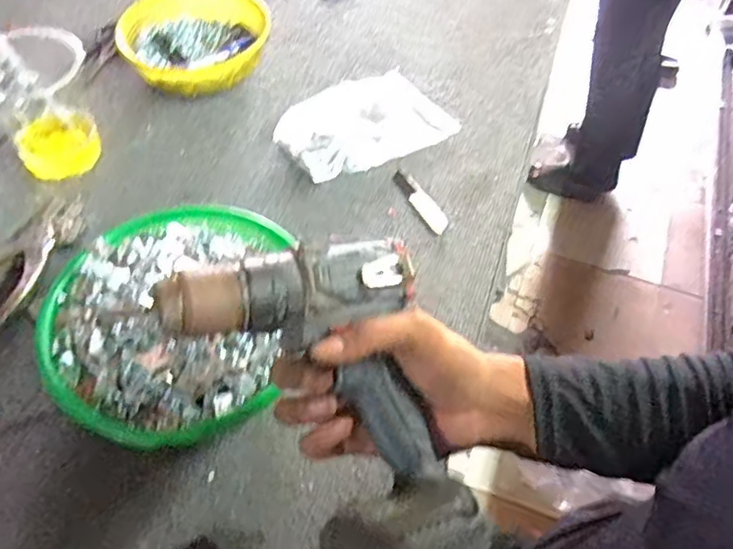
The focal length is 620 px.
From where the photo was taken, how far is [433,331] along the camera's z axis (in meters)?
0.38

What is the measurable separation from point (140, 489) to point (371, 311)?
0.28 m

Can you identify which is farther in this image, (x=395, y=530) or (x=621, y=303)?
(x=621, y=303)

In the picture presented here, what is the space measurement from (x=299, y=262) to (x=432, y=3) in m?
0.75

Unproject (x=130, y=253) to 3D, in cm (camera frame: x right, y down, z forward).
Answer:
(-21.2, -1.8, 56.1)

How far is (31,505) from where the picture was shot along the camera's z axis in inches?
20.11

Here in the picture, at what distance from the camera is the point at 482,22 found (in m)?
0.94

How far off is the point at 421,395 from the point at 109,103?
59.9 centimetres

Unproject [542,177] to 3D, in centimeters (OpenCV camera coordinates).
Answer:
(64.6, -35.6, 228.8)

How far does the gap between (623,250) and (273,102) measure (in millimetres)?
1610

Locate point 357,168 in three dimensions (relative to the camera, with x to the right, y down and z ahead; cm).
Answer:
(-1.1, -12.5, 73.7)

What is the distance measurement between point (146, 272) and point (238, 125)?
0.31 meters

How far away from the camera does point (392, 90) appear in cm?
81.3

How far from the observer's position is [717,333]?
185.1cm

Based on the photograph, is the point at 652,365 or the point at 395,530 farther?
the point at 652,365

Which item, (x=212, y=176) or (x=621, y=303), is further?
(x=621, y=303)

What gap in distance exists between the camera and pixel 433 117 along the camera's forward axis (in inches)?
31.61

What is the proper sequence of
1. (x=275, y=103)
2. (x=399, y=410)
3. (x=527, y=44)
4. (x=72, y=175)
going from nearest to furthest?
(x=399, y=410) → (x=72, y=175) → (x=275, y=103) → (x=527, y=44)

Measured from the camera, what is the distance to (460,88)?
84.0 cm

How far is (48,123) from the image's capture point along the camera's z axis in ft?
2.34

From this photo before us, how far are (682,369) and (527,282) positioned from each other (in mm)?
1543

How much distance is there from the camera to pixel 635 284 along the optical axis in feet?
6.49

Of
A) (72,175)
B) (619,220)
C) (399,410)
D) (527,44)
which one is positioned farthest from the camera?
(619,220)
